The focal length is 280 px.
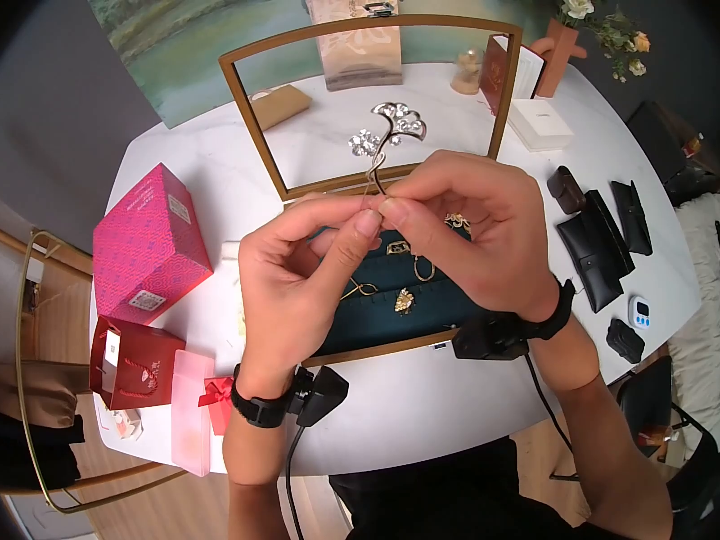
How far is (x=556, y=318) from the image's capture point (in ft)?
0.532

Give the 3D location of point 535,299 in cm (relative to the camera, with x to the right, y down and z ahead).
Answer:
(10.7, 1.7, 14.4)

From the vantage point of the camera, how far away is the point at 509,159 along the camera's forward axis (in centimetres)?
45.7

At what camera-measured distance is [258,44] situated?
0.676ft

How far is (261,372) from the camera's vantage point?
170 mm

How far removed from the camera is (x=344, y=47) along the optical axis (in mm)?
453

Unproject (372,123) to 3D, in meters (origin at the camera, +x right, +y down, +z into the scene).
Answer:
(0.023, -0.285, 0.485)

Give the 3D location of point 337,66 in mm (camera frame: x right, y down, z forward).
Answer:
(-49, -447, 486)

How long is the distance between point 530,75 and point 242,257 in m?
0.620

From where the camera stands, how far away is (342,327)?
0.357 m

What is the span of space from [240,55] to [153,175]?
30.5 centimetres

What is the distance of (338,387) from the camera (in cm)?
22.2

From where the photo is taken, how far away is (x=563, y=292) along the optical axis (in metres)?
0.162

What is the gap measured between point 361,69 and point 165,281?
1.871 ft

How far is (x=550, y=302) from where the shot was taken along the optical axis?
155mm

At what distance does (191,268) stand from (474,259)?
39.5 centimetres
